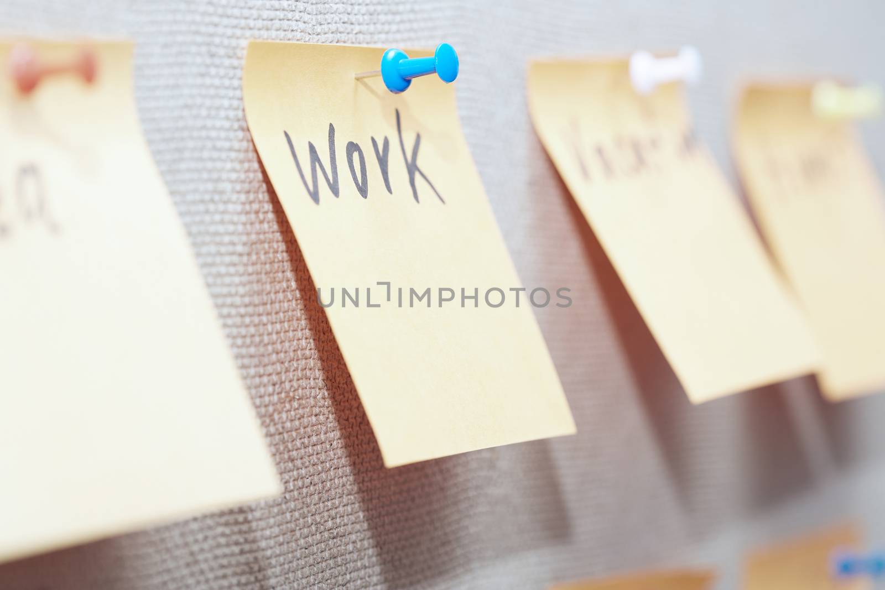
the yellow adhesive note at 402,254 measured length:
77 millimeters.
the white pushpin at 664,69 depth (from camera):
285 millimeters.
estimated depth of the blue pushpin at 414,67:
225 millimeters.
